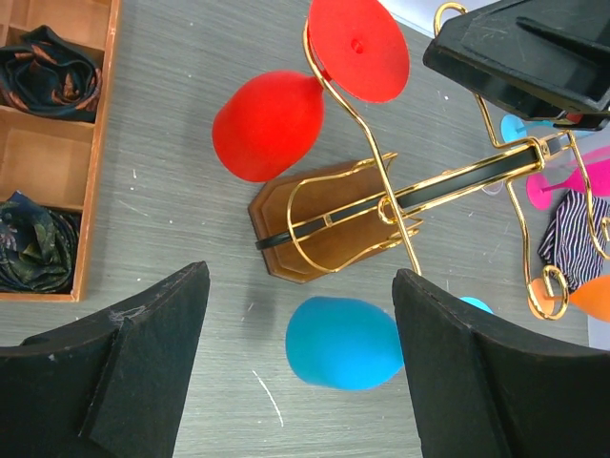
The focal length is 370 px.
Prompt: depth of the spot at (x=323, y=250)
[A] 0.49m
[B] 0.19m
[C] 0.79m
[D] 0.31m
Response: [A] 0.49m

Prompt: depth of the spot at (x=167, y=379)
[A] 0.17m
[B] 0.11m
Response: [B] 0.11m

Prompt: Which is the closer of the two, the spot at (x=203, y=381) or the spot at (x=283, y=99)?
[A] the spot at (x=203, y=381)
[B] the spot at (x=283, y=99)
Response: [B] the spot at (x=283, y=99)

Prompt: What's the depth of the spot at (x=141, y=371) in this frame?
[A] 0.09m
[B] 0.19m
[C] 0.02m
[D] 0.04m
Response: [A] 0.09m

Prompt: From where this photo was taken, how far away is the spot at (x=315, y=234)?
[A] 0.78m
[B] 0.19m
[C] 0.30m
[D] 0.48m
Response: [D] 0.48m

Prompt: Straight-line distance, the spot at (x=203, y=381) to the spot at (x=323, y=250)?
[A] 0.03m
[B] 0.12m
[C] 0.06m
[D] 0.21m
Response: [D] 0.21m

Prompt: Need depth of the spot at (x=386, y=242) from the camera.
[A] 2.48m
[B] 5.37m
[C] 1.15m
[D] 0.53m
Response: [D] 0.53m

